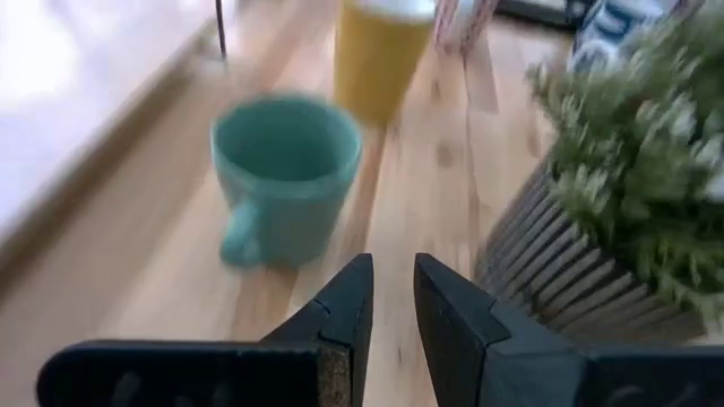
Prompt: The length of the teal mug at x=285, y=139 is what in millimeters? Number only.
Response: 116

Prompt: Grasp planning: width of the teal mug at x=285, y=139 in millimeters? Number only.
Response: 74

Prompt: What is the distance between the camera and the teal mug at x=285, y=139 in millimeters? Number only.
Response: 258

